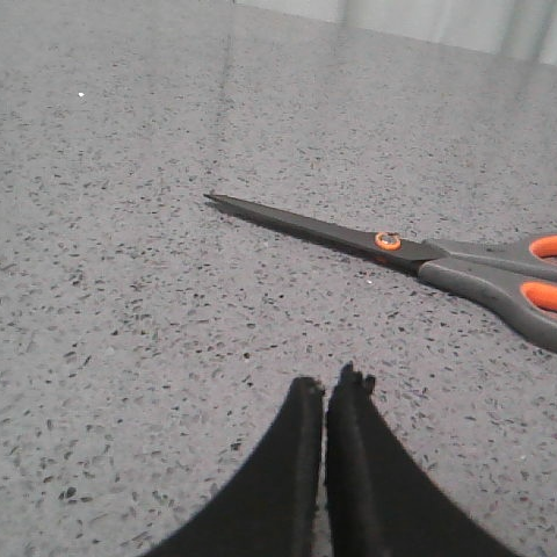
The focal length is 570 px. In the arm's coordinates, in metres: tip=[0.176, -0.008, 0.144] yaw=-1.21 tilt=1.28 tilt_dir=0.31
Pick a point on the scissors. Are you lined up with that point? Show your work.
Scissors: pixel (554, 304)
Going straight down, the gripper lands at: (296, 523)
Gap right in the image ≈ 0.099 m
Gap up in the image ≈ 0.095 m
Image right, in the arm's axes = (cos(yaw), sin(yaw)) = (cos(-1.21), sin(-1.21)) = (0.353, -0.936)
Image up, in the arm's axes = (-sin(yaw), cos(yaw)) = (0.936, 0.353)
Move = gap right × image right + gap up × image up = 0.099 × (0.353, -0.936) + 0.095 × (0.936, 0.353) = (0.124, -0.059) m
Goal = tip + move = (0.176, -0.008) + (0.124, -0.059) = (0.300, -0.067) m
Length of the move = √(0.124² + (-0.059)²) = 0.137 m
Lined up (within 0.02 m)? 0.137 ≥ 0.02, so no
